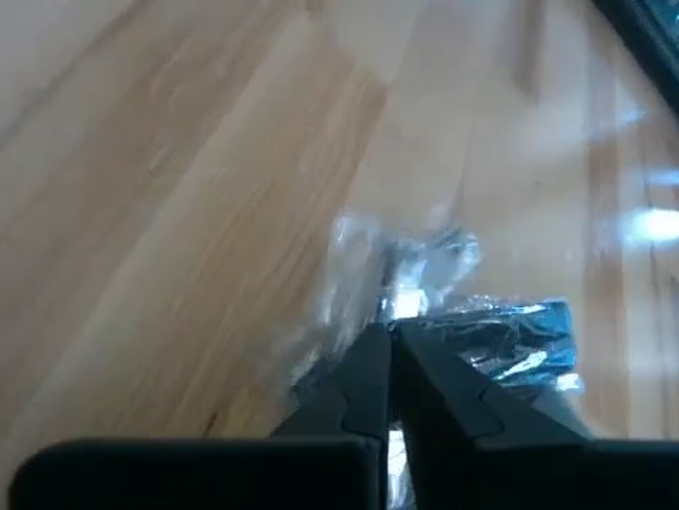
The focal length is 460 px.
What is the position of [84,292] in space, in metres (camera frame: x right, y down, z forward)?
(-0.053, 0.008, 0.096)

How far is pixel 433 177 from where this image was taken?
177 mm

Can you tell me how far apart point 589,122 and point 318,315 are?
0.852 ft

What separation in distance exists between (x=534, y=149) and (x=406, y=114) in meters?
0.09

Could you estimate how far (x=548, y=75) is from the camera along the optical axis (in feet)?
0.91

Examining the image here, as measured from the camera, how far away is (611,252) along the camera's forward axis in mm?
254

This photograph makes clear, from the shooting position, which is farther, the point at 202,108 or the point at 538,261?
the point at 538,261

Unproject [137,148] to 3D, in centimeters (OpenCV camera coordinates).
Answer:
(-4.9, -2.6, 11.2)

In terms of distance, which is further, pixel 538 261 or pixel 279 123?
pixel 538 261

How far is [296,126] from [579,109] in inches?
9.06

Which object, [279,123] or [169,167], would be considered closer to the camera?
[169,167]

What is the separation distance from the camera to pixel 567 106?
28.1cm

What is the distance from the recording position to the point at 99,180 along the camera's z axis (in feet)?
0.34

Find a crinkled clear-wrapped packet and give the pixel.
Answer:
(467, 319)

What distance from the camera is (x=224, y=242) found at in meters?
0.12

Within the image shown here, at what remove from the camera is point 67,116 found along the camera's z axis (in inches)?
4.12

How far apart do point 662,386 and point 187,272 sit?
0.847ft

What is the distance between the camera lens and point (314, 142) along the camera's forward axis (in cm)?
14.6
